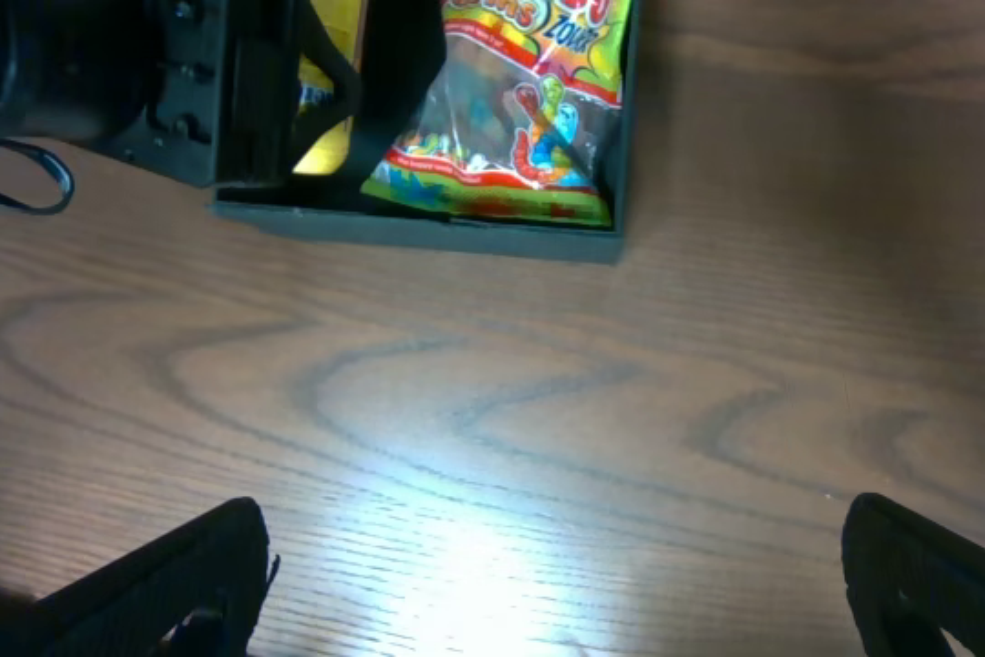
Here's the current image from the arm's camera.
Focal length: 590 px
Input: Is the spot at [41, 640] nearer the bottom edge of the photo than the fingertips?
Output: Yes.
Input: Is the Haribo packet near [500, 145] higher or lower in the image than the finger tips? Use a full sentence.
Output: In the image, the Haribo packet near [500, 145] appears higher than the finger tips.
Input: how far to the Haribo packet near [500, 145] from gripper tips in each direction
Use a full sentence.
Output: Along the gripper's own axes, the Haribo packet near [500, 145] is offset from the fingertips by 2.5cm to the left, 2.8cm up and 25.2cm forward.
